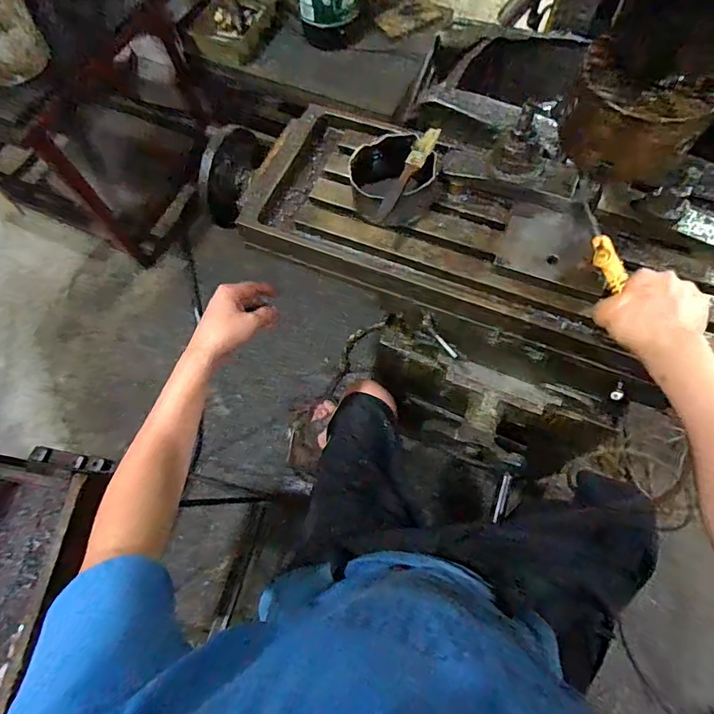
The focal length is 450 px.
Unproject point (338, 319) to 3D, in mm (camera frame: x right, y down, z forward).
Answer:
(-61, -121, 1462)

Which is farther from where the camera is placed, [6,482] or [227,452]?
[227,452]

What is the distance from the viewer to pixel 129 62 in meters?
1.758

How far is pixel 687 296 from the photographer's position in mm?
438

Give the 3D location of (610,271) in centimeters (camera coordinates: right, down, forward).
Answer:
(27.2, -9.1, 48.3)

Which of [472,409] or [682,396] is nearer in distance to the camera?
[682,396]

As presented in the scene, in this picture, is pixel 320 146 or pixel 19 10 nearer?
pixel 320 146

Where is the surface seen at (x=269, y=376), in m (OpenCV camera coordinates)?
(-0.285, 0.063, 1.458)

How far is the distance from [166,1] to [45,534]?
4.828 feet

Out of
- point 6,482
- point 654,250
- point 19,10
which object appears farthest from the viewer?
point 19,10

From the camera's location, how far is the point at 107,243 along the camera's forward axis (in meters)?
1.606

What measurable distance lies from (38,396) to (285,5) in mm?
1470

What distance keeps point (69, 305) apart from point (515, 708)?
180.8 cm

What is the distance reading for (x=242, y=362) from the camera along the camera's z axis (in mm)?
1438

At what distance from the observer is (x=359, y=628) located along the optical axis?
337mm

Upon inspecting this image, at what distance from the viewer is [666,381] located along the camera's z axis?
396 millimetres

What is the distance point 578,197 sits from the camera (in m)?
0.556

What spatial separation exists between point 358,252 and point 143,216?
1.335 metres

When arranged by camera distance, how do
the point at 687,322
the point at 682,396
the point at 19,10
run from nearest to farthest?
the point at 682,396
the point at 687,322
the point at 19,10

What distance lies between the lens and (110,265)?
164.0 cm

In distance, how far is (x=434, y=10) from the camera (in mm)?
1360

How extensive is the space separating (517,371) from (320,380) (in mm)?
891

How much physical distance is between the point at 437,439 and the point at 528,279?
276mm
